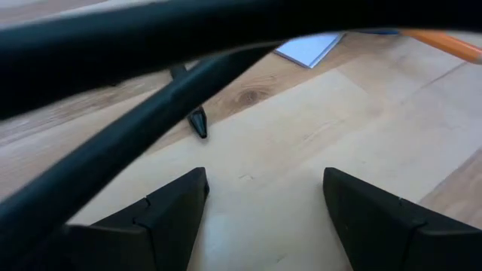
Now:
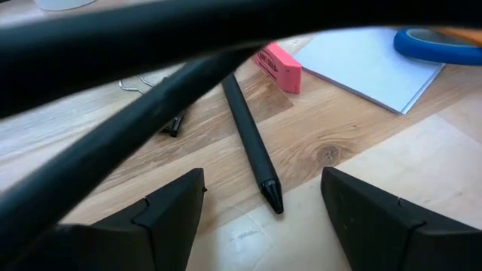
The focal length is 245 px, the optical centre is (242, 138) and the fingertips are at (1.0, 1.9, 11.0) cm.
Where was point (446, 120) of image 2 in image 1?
[342, 73]
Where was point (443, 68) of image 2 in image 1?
[343, 36]
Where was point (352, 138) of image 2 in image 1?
[269, 85]
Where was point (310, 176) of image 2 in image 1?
[232, 113]
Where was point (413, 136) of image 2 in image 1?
[317, 83]
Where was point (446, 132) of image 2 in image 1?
[342, 82]
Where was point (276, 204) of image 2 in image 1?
[201, 131]
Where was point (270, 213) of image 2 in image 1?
[198, 140]
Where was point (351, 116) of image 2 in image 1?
[269, 69]
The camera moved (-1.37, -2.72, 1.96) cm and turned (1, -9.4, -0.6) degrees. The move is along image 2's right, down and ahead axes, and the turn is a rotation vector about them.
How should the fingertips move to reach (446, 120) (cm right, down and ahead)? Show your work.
In image 1: (342, 73)
Lens distortion: small
Without the rotation = (342, 73) rotated by (-1, 9.4, 0.6) degrees = (393, 73)
Shift in x = 393 - 446 = -53 px
Pixels from centre = 393 - 242 = 151 px
Depth = (focal length * move right - pixels from centre * move ahead) / shift = (245 * (-1.37) - 151 * 1.96) / (-53) = (-335.65 - 295.96) / (-53) = -631.61 / (-53) = 11.9 cm
Right of the camera = (x - centre x) * depth / focal length = (446 - 242) * 11.9 / 245 = 9.9 cm
Down from the camera = (y - centre y) * depth / focal length = (120 - 138) * 11.9 / 245 = -0.9 cm
Offset = (right, down, depth) - fingertips = (9.9, -0.9, 11.9) - (1.0, 1.9, 11.0) = (8.9, -2.8, 0.9) cm
Would closing now pinch that exact spot? no
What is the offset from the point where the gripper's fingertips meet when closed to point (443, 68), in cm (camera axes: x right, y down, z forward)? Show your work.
In image 1: (343, 36)
Lens distortion: small
Without the rotation = (343, 36) rotated by (-1, 9.4, 0.6) degrees = (394, 34)
Shift in x = 394 - 443 = -49 px
Pixels from centre = 394 - 242 = 152 px
Depth = (focal length * move right - pixels from centre * move ahead) / shift = (245 * (-1.37) - 152 * 1.96) / (-49) = (-335.65 - 297.92) / (-49) = -633.57 / (-49) = 12.9 cm
Right of the camera = (x - centre x) * depth / focal length = (443 - 242) * 12.9 / 245 = 10.6 cm
Down from the camera = (y - centre y) * depth / focal length = (68 - 138) * 12.9 / 245 = -3.7 cm
Offset = (right, down, depth) - fingertips = (10.6, -3.7, 12.9) - (1.0, 1.9, 11.0) = (9.6, -5.6, 1.9) cm
Would closing now pinch that exact spot? no
